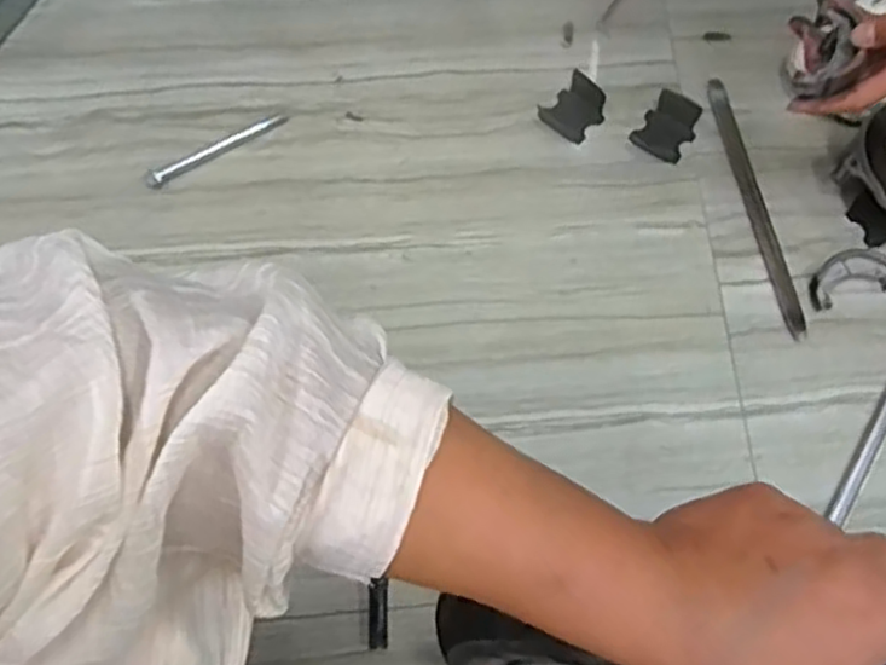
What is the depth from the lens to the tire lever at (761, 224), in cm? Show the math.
Opposite edges: (711, 78), (800, 337)
Physical span parallel to the image plane ≈ 26.7 cm
Span in the image = √((800 − 711)² + (337 − 78)²) = 274 px
Focal length ≈ 810 px
Depth = focal length × physical span ÷ span in the image = 810 × 26.7 ÷ 274 = 78.9 cm
